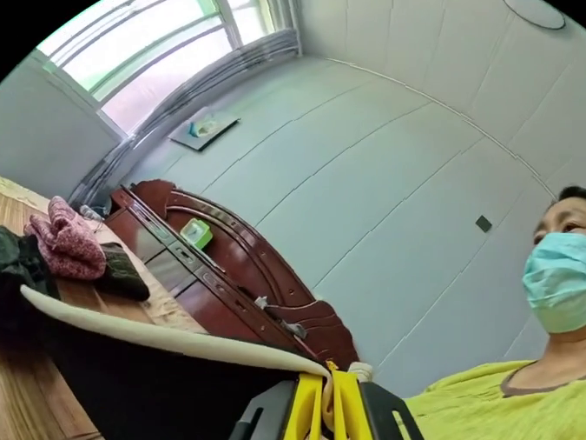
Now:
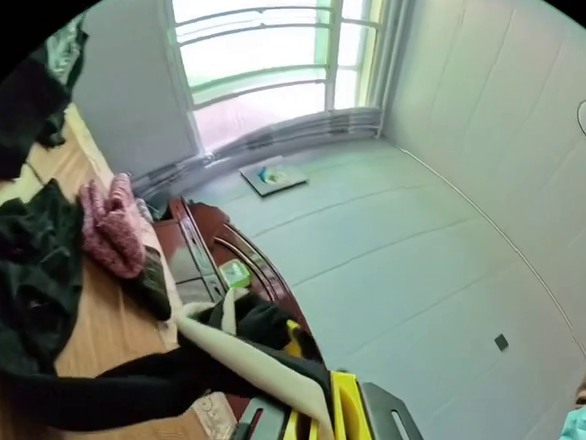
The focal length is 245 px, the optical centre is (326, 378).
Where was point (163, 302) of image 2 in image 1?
[138, 285]
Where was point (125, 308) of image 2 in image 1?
[105, 303]
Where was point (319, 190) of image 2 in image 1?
[254, 123]
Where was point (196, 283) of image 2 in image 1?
[163, 255]
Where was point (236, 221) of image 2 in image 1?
[182, 184]
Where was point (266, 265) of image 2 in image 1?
[226, 215]
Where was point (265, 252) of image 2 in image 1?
[220, 202]
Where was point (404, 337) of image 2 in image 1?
[378, 239]
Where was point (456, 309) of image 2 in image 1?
[426, 198]
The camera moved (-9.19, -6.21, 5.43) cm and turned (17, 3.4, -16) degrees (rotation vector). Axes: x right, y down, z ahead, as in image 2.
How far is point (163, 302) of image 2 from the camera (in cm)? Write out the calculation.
In image 1: (138, 285)
Lens distortion: too large to triangulate
Depth by eye ≈ 87.4 cm
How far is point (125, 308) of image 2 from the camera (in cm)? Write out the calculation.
In image 1: (105, 303)
Lens distortion: too large to triangulate
Depth by eye ≈ 65.0 cm
